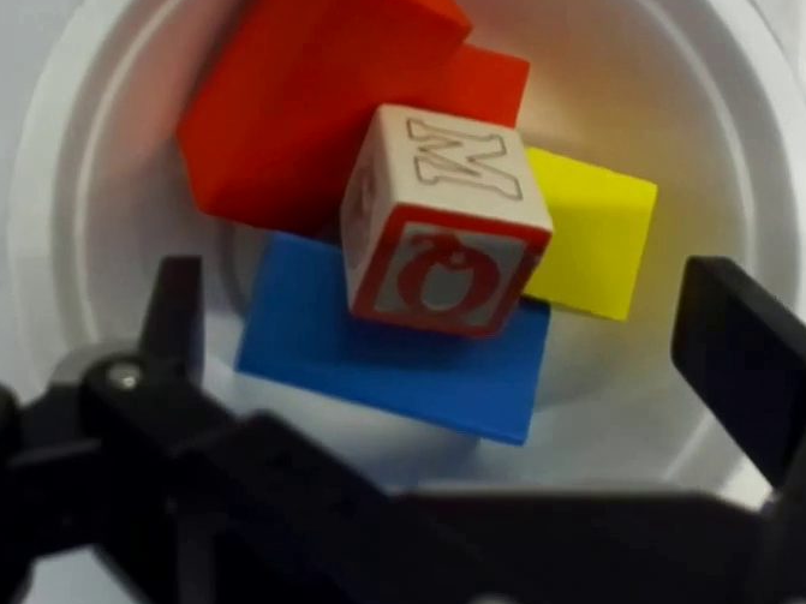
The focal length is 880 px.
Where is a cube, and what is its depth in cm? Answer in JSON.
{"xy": [445, 225], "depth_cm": 15.5}
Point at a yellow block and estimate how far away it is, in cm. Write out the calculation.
Position in the image: (593, 234)
Edges: (558, 306), (595, 165)
Apparent size = sqrt((595 - 558)^2 + (306 - 165)^2) = 146 px
True size: about 3.2 cm
Distance from the camera = focal length * true size / apparent size = 880 * 3.2 / 146 = 19.3 cm
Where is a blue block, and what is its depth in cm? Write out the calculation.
Position in the image: (392, 368)
Edges: (250, 299), (539, 378)
Apparent size = sqrt((539 - 250)^2 + (378 - 299)^2) = 300 px
True size: about 6.3 cm
Distance from the camera = focal length * true size / apparent size = 880 * 6.3 / 300 = 18.5 cm
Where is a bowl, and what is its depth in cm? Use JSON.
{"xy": [49, 213], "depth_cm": 15.3}
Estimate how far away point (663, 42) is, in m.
0.189
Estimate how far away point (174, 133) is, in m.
0.192
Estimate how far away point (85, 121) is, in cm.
15.9
